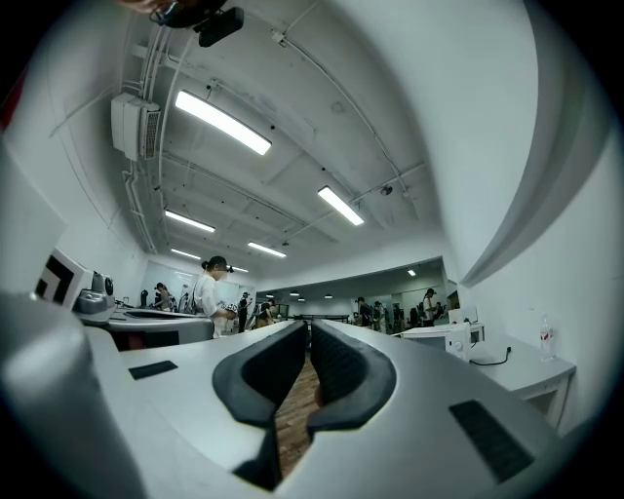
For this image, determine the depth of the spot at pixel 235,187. About 2.70m from the camera.
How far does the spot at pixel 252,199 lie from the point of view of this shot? I'd say 3.00m.
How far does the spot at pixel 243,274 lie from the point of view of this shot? 5.90m from the camera.
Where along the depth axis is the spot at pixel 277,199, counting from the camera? It's about 3.10m away.
